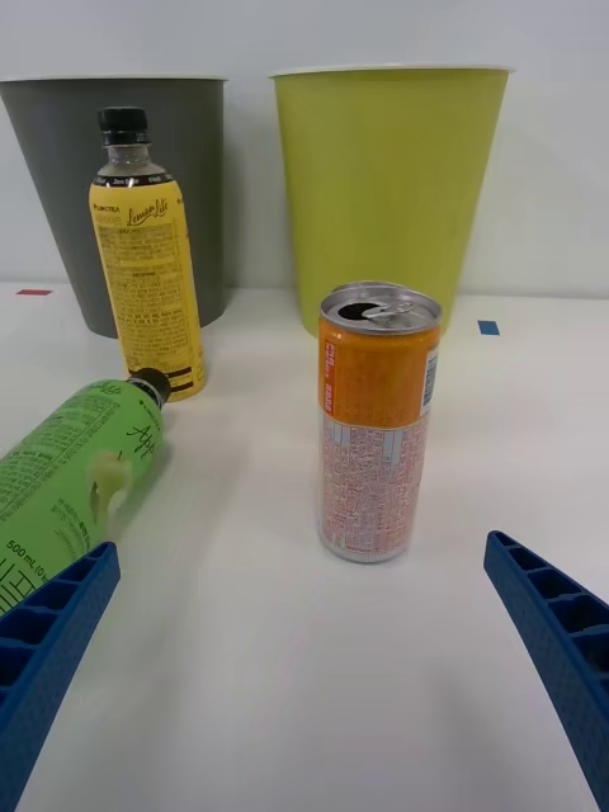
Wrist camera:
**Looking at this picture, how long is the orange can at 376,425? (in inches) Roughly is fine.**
Approximately 6 inches

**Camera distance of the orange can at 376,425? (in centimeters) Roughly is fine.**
Approximately 21 centimeters

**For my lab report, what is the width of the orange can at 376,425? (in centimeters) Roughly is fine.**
Approximately 5 centimeters

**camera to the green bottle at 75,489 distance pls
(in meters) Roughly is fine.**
Approximately 0.24 meters

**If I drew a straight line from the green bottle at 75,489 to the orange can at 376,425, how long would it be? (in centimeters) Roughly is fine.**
Approximately 15 centimeters

